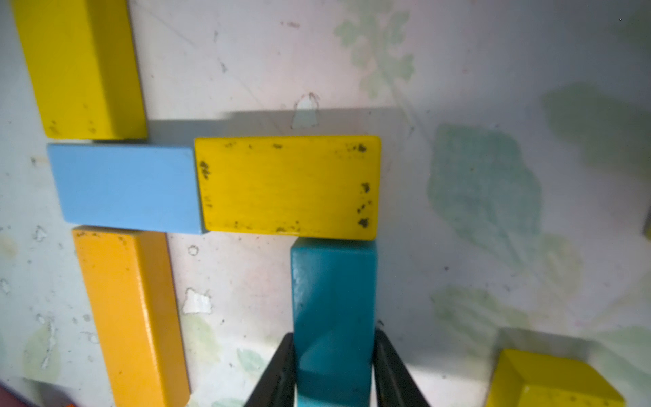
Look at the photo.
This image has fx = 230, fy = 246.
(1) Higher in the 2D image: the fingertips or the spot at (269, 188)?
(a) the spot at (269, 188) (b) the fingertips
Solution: a
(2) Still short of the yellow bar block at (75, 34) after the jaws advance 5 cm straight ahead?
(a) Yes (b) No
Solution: b
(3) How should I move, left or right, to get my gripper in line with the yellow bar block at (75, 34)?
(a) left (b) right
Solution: a
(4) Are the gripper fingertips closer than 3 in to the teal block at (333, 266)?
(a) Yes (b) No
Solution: a
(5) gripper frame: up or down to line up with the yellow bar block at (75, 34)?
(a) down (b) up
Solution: b
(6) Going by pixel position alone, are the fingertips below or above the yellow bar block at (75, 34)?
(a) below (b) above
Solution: a
